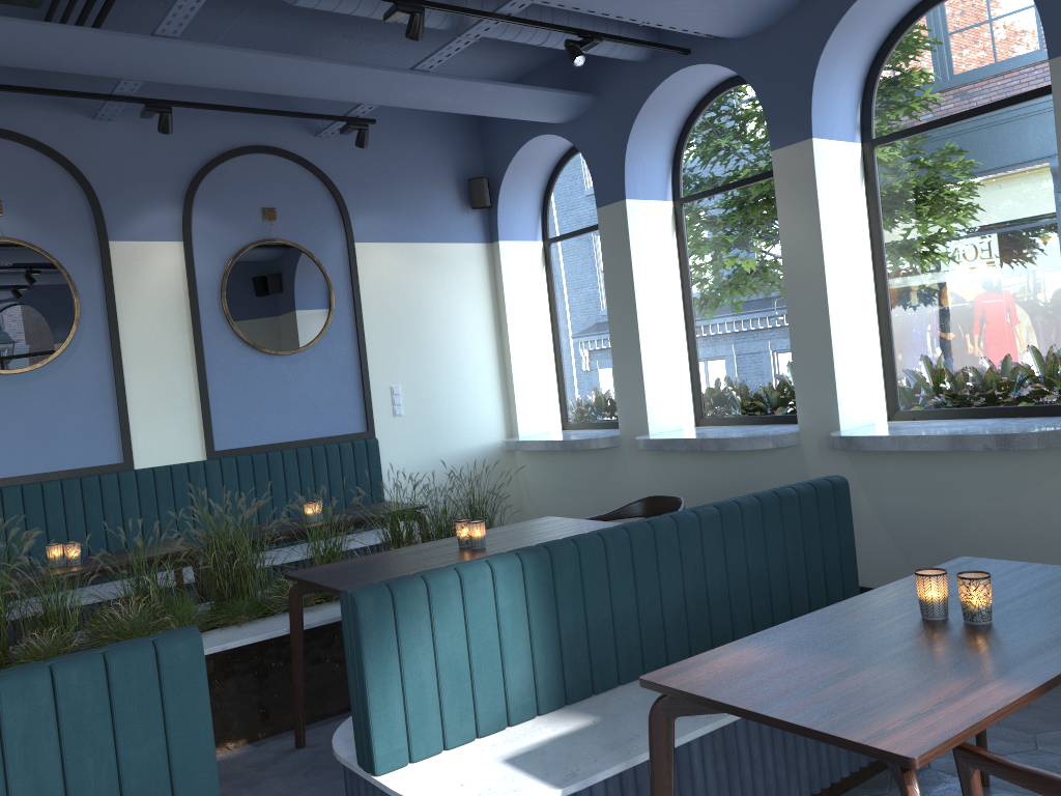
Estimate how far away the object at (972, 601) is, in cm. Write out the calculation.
Endpoints: (973, 570), (978, 625)
Physical size ≈ 13.6 cm
Size in the image = √((978 - 973)² + (625 - 570)²) = 55 px
Focal length ≈ 920 px
Depth = focal length · physical size / size in the image = 920 · 13.6 / 55 = 227.5 cm
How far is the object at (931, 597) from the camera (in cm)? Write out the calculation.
Endpoints: (931, 568), (934, 621)
Physical size ≈ 13.6 cm
Size in the image = √((934 - 931)² + (621 - 568)²) = 53 px
Depth = focal length · physical size / size in the image = 920 · 13.6 / 53 = 236.1 cm
